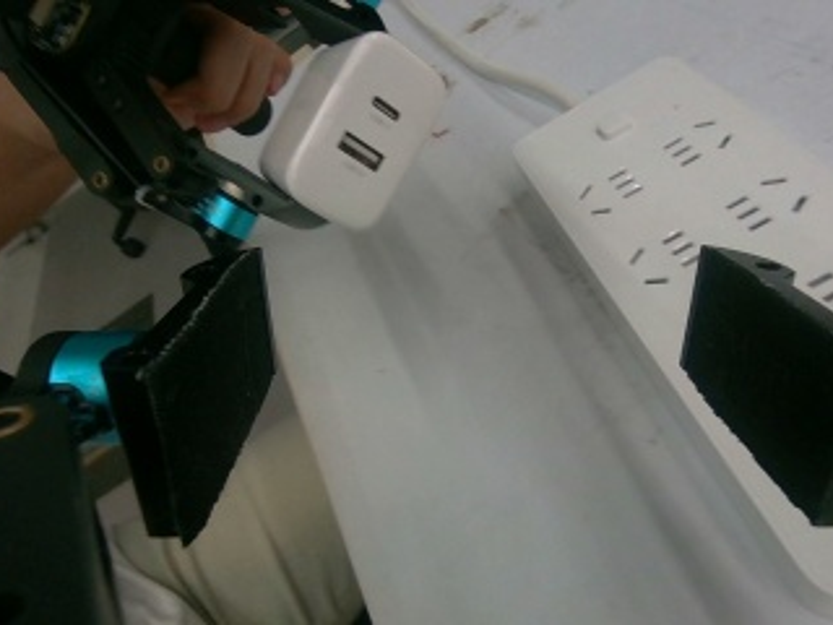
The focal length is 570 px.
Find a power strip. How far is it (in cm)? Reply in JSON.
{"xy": [659, 167], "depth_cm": 22.7}
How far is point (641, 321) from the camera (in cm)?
19.5
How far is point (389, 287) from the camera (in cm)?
30.2
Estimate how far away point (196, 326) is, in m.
0.083
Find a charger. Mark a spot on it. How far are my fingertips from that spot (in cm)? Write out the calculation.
Where the fingertips would meet: at (478, 345), depth ≈ 11.2 cm
Charger: at (352, 126), depth ≈ 14.2 cm
Forward = object depth − fingertip depth = 14.2 − 11.2 = 3.0 cm
Right of the fingertips ≈ -2.9 cm
Down from the fingertips ≈ -5.3 cm
Distance = √(forward² + right² + down²) = √(3.0² + (-2.9)² + (-5.3)²) = 6.7 cm
